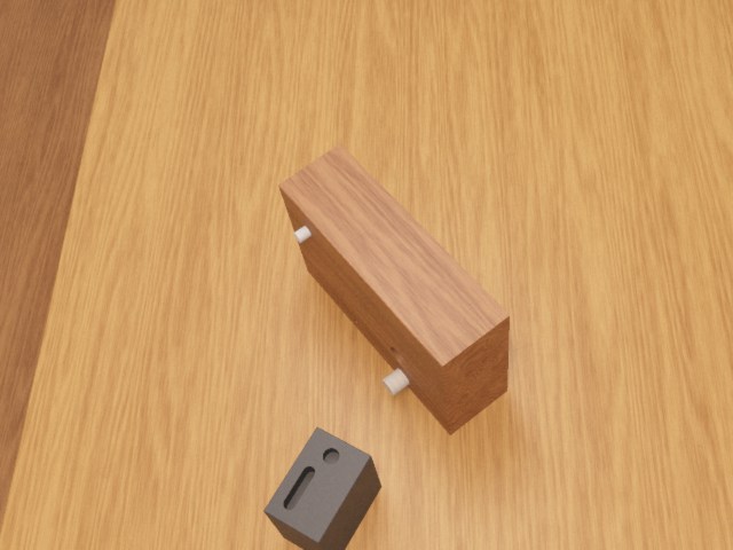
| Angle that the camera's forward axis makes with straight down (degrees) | 31 |
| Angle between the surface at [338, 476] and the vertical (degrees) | 90 |
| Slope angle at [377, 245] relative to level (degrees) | 0 |
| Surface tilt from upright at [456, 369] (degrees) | 0 |
